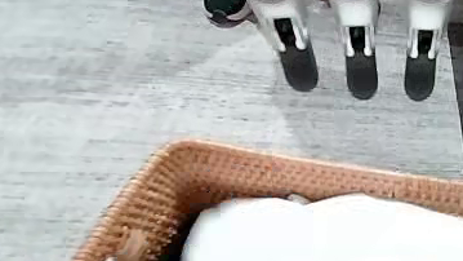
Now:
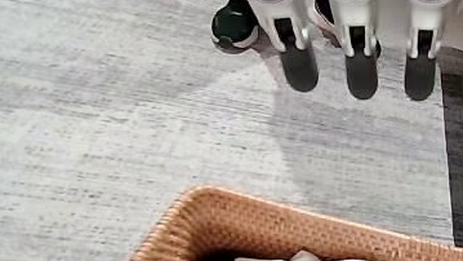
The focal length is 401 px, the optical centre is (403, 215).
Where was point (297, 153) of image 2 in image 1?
[300, 118]
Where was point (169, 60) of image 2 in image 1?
[165, 40]
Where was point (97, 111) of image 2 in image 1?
[98, 97]
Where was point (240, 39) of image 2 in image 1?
[233, 11]
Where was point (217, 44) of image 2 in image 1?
[211, 19]
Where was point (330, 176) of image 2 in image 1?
[336, 140]
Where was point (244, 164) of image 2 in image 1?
[247, 136]
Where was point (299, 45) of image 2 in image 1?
on the gripper
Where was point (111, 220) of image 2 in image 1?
hidden
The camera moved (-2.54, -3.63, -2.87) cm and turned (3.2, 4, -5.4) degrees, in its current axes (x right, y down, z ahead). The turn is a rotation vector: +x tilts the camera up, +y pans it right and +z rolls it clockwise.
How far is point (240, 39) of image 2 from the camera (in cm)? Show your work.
In image 1: (233, 11)
Lens distortion: small
With the camera's turn undone = (233, 11) rotated by (-3.2, -4, 5.4) degrees = (224, 16)
Disparity in y = 16 − 39 = -23 px
Pixels from centre = 16 − 215 = -199 px
Depth = (focal length × move down − pixels from centre × move ahead) ÷ disparity = (401 × (-3.63) − (-199) × (-2.87)) ÷ (-23) = (-1455.63 − 571.13) ÷ (-23) = -2026.76 ÷ (-23) = 88.1 cm
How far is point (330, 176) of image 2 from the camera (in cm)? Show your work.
In image 1: (336, 140)
Lens distortion: small
With the camera's turn undone = (336, 140) rotated by (-3.2, -4, 5.4) degrees = (314, 155)
Disparity in y = 155 − 176 = -21 px
Pixels from centre = 155 − 215 = -60 px
Depth = (focal length × move down − pixels from centre × move ahead) ÷ disparity = (401 × (-3.63) − (-60) × (-2.87)) ÷ (-21) = (-1455.63 − 172.2) ÷ (-21) = -1627.83 ÷ (-21) = 77.5 cm
